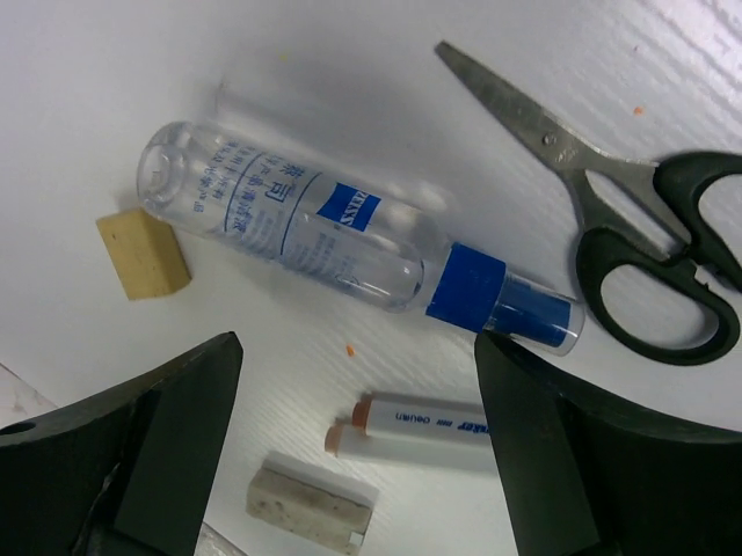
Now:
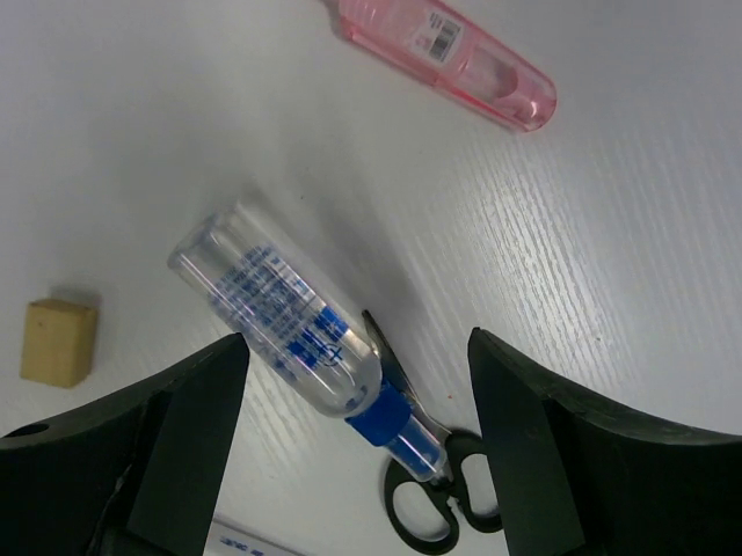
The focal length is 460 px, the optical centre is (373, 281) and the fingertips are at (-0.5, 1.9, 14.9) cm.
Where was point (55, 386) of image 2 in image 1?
[157, 296]
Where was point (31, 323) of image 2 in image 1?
[107, 238]
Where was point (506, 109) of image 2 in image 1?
out of view
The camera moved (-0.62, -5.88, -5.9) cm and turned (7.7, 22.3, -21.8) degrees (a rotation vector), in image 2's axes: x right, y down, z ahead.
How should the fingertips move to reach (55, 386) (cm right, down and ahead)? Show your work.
Same point in image 1: (157, 296)
Lens distortion: small
With the camera's turn undone = (157, 296) rotated by (-7.7, -22.3, 21.8) degrees = (-122, 222)
Disparity in x = -122 - 55 = -177 px
Pixels from centre = -122 - 373 = -495 px
Depth = (focal length * move right - pixels from centre * move ahead) / disparity = (460 * (-0.62) - (-495) * (-5.9)) / (-177) = (-285.2 - 2920.5) / (-177) = -3205.7 / (-177) = 18.1 cm
Right of the camera ≈ -12.7 cm
Down from the camera ≈ 4.2 cm
Offset = (right, down, depth) - fingertips = (-12.7, 4.2, 18.1) - (-0.5, 1.9, 14.9) = (-12.2, 2.3, 3.2) cm
Is that point where the fingertips would close? no
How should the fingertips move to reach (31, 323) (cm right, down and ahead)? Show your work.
Same point in image 1: (107, 238)
Lens distortion: small
With the camera's turn undone = (107, 238) rotated by (-7.7, -22.3, 21.8) degrees = (-162, 122)
Disparity in y = 122 - 323 = -201 px
Pixels from centre = 122 - 281 = -159 px
Depth = (focal length * move down - pixels from centre * move ahead) / disparity = (460 * (-5.88) - (-159) * (-5.9)) / (-201) = (-2704.8 - 938.1) / (-201) = -3642.9 / (-201) = 18.1 cm
Right of the camera ≈ -13.6 cm
Down from the camera ≈ 1.7 cm
Offset = (right, down, depth) - fingertips = (-13.6, 1.7, 18.1) - (-0.5, 1.9, 14.9) = (-13.1, -0.2, 3.2) cm
Is that point where the fingertips would close? no
